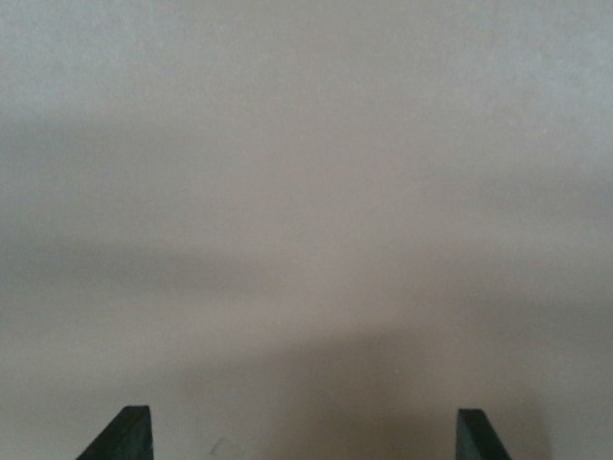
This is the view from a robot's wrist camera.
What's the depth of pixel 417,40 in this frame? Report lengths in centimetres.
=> Around 33.2 centimetres
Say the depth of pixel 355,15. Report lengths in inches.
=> Around 13.0 inches
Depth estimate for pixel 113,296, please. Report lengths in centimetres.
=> Around 38.8 centimetres
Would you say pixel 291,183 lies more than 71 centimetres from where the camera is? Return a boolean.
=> False
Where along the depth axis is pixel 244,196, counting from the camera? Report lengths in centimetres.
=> Around 36.4 centimetres
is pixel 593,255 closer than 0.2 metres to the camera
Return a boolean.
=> False
